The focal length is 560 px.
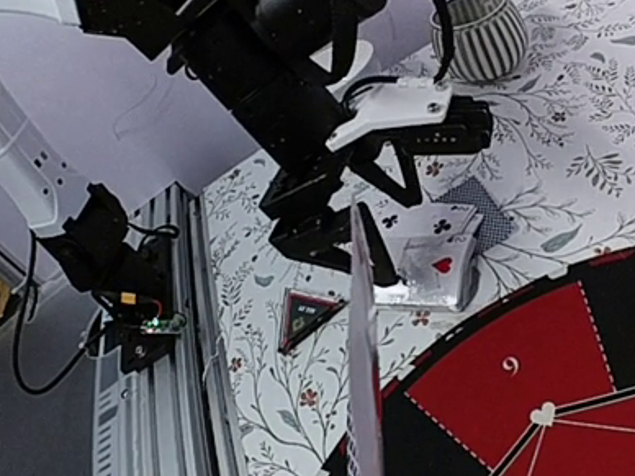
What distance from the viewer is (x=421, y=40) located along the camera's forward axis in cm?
73.4

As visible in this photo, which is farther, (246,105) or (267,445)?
(267,445)

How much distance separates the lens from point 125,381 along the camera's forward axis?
53.8 cm

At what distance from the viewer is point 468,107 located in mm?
297

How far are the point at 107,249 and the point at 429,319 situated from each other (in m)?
0.325

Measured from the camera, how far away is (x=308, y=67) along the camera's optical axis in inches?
12.62

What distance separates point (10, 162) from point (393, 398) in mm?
378

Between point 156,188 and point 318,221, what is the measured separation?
0.515 metres

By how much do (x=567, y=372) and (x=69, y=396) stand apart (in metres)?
0.521

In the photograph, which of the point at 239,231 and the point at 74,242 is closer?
the point at 74,242

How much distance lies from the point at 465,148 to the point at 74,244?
37.9cm

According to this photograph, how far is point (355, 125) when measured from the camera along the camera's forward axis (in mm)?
326

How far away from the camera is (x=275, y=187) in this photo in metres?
0.352

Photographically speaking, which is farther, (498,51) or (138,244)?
(138,244)

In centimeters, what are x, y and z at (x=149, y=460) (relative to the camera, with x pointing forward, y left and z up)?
(45.0, 15.0, -19.3)

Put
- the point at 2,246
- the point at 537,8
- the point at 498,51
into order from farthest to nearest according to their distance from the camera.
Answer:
1. the point at 2,246
2. the point at 537,8
3. the point at 498,51

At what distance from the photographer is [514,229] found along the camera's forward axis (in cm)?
41.0

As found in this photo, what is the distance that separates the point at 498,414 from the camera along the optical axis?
1.044ft

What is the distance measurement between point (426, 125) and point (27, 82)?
0.589 meters

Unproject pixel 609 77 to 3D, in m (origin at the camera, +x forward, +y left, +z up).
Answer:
(0.462, -0.274, 0.154)

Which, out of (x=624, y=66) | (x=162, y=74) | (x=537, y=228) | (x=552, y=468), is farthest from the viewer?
(x=162, y=74)

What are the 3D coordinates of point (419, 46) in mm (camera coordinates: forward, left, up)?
(738, -139, 268)

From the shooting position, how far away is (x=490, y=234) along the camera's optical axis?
41.4cm
